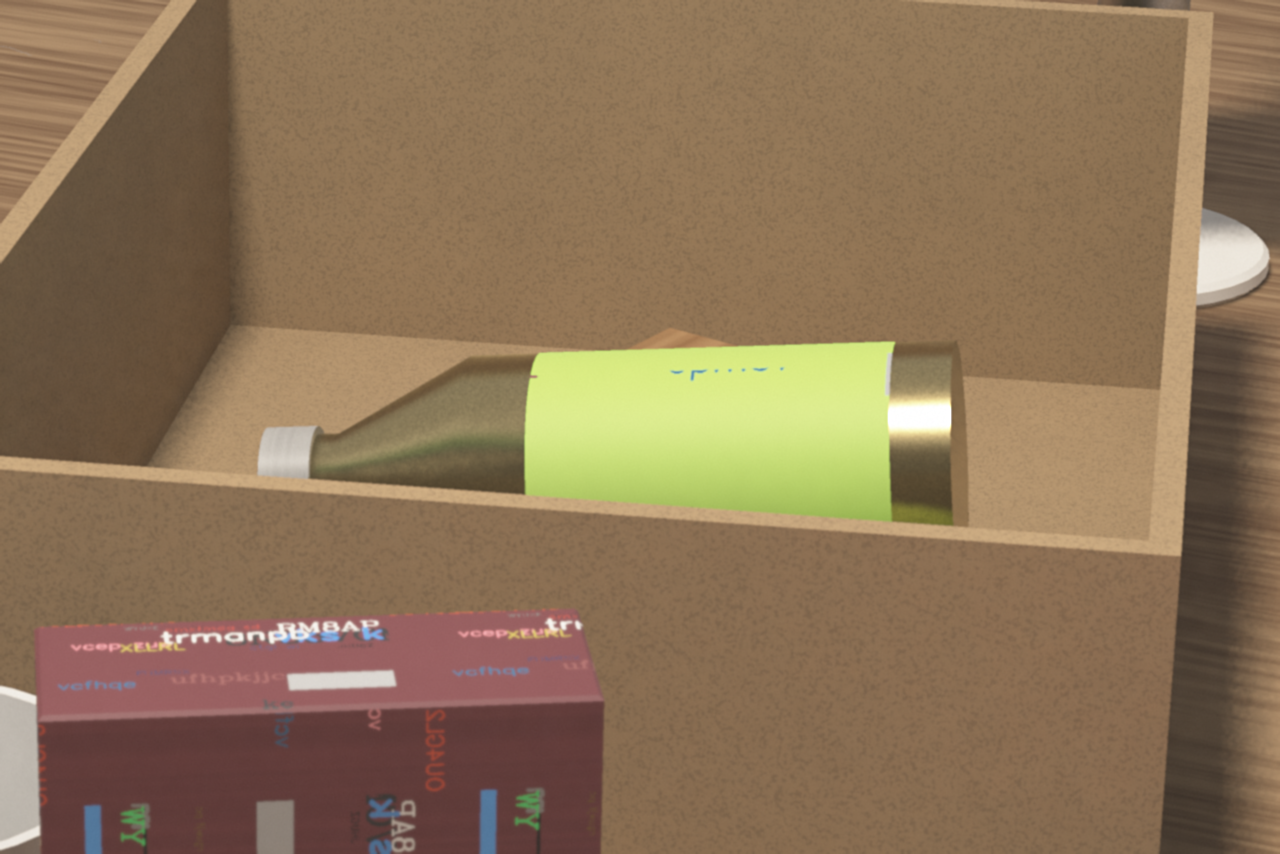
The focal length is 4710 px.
Q: Distance of point (28, 581) from the lens in millimetres? Just the number.
A: 1051
Q: Give me the direct distance from point (1150, 475) to point (28, 581). Answer in millimetres. Just the number.
A: 418
Q: Less than 400mm from the camera: is that where point (41, 797) is? Return a boolean.
A: false
Q: what is distance of point (303, 614) to the camera
Answer in millimetres. Just the number.
A: 1046
Q: Work out how far point (663, 91) is from the camera's viewpoint. Answer in millimetres. Just the number.
A: 1404
Q: Depth ordering question: point (713, 531) in front of point (1150, 475) relative to the camera? Return a boolean.
A: true
Q: How far does point (1112, 579) lie from the point of view of this shot in millimetres? Just the number.
A: 1017
